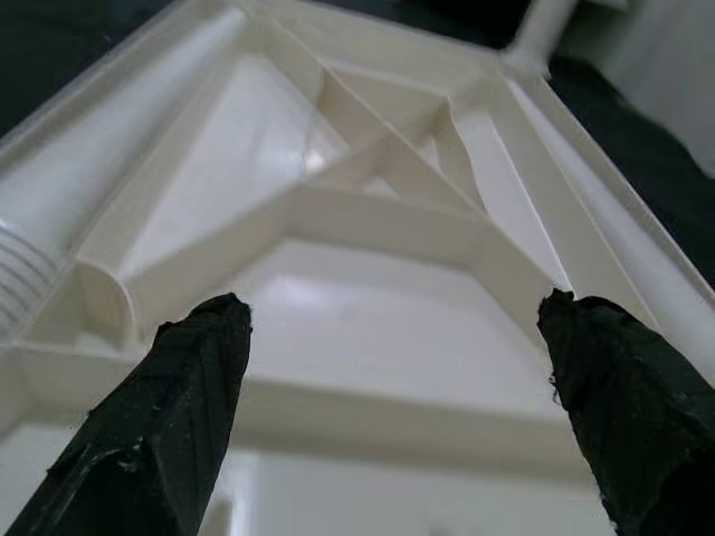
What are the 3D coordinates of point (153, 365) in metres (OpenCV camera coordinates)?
(-0.033, 0.016, 0.072)

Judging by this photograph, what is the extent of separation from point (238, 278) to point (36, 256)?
0.242 ft

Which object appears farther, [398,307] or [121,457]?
[398,307]

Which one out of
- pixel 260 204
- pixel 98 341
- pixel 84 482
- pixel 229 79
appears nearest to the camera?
pixel 84 482

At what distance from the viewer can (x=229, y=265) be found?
0.631 ft

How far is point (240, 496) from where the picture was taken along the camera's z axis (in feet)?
0.421

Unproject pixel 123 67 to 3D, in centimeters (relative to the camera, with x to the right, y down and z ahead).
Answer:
(-12.4, -10.3, 23.6)

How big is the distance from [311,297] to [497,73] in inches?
13.08

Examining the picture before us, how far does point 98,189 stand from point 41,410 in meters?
0.078

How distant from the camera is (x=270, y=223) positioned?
0.685 feet

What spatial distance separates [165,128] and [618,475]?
220 millimetres

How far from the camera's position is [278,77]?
0.347m

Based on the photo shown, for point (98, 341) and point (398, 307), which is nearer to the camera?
point (98, 341)

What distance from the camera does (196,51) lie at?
295 mm

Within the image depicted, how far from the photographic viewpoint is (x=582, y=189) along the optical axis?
296 millimetres

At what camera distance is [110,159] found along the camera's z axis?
0.179 metres

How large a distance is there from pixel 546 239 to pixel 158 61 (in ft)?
0.814

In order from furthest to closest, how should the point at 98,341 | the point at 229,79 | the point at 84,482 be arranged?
the point at 229,79 > the point at 98,341 > the point at 84,482

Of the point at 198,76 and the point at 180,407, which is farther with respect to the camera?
the point at 198,76

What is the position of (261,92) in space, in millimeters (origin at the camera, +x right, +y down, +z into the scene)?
(-69, -122, 320)

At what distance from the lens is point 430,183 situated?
26.1 cm

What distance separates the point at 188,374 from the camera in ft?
0.227

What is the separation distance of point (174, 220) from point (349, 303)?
8.6cm
